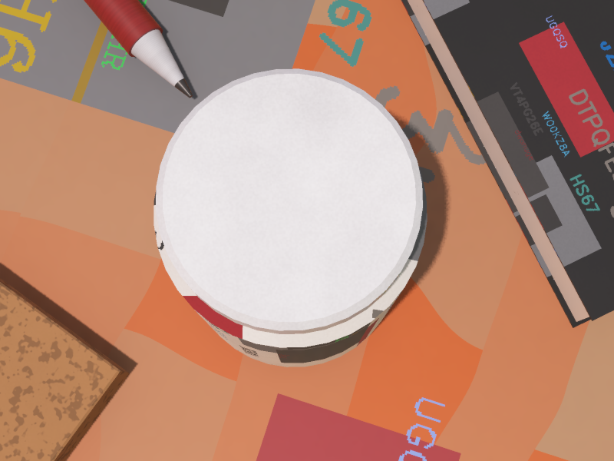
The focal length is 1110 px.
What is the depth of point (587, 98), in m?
0.39
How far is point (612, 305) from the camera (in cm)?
37.6
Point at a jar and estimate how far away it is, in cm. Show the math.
Position in the image: (290, 214)
Edges: (203, 318), (377, 101)
Size in the image = √((377 - 203)² + (318 - 101)²) = 278 px
Physical size ≈ 7.4 cm
Distance = focal length · physical size / size in the image = 1110 · 7.4 / 278 = 29.5 cm
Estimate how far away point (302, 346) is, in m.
0.30
